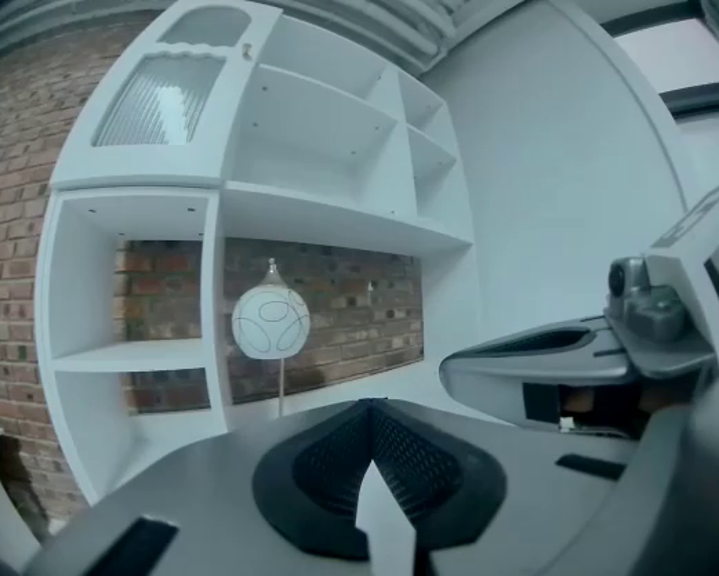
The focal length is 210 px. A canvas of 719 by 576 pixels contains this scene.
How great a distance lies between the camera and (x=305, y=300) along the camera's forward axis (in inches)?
25.00

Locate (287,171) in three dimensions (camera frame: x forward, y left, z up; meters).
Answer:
(0.564, 0.214, 0.344)

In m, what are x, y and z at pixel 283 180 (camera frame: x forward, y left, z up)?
(0.557, 0.221, 0.314)

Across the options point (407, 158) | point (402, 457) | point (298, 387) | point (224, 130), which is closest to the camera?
point (402, 457)

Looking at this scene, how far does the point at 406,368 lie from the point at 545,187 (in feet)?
2.464

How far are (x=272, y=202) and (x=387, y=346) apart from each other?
0.638 m

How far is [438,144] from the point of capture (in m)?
0.582

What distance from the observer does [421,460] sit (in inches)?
2.45

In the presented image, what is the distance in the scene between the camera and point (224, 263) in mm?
501

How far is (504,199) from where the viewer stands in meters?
0.547

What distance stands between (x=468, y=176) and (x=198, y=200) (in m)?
0.777

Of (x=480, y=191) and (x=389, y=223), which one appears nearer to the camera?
(x=389, y=223)

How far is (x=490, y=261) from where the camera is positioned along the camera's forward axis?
1.941 ft

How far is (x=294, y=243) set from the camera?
0.629m

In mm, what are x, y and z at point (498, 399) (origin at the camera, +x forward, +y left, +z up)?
(82, -68, -55)

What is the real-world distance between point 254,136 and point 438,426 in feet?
2.402

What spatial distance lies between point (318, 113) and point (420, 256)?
0.599 metres

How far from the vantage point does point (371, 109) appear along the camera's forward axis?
0.454 m

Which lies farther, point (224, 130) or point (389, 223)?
point (389, 223)

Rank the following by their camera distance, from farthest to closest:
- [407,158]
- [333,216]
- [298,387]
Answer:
[298,387]
[407,158]
[333,216]

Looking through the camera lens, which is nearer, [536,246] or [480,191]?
[536,246]

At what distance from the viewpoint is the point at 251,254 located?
1.838ft

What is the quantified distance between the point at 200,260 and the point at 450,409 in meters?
0.811
